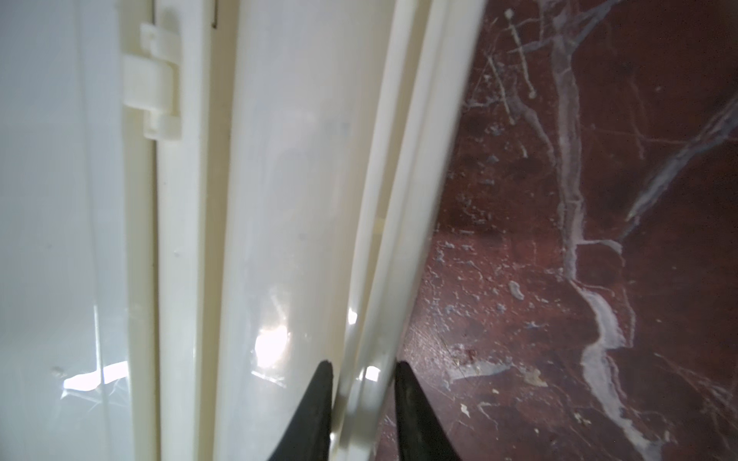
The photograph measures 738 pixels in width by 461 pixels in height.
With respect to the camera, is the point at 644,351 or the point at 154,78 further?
the point at 644,351

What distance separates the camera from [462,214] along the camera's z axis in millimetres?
134

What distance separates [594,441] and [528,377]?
0.140 feet

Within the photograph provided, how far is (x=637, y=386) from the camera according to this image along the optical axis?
0.406 feet

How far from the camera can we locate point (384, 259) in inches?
3.01

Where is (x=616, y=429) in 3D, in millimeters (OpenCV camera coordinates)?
(128, 95, 130)

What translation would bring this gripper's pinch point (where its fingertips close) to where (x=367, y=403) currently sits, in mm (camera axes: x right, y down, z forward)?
(1, 2, -12)

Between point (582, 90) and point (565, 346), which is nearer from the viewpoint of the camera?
point (582, 90)

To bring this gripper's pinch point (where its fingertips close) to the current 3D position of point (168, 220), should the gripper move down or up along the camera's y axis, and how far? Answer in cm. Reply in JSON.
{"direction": "up", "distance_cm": 5.2}

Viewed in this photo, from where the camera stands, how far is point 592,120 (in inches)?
4.37

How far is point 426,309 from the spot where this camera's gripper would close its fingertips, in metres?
0.07

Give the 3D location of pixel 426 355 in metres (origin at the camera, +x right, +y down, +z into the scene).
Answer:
(0.038, 0.072, 0.155)

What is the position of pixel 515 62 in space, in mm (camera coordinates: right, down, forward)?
(68, -68, 116)

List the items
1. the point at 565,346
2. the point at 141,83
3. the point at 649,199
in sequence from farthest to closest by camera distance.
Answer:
the point at 565,346 > the point at 649,199 > the point at 141,83

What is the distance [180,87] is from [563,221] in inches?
6.23

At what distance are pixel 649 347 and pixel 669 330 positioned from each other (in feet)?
0.04

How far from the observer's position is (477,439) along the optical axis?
0.15 m

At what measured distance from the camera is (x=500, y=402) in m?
0.15

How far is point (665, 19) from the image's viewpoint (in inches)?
3.88

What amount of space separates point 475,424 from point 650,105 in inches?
6.69

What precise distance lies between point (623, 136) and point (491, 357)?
0.378 ft

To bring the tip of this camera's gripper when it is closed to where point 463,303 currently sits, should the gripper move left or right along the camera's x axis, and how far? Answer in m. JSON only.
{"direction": "right", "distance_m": 0.055}

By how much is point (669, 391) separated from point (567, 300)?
5.7 cm

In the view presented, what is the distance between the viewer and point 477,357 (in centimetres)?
14.6

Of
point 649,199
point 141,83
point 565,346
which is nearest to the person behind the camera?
point 141,83

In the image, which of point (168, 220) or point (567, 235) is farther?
point (567, 235)

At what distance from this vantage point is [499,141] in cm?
12.3
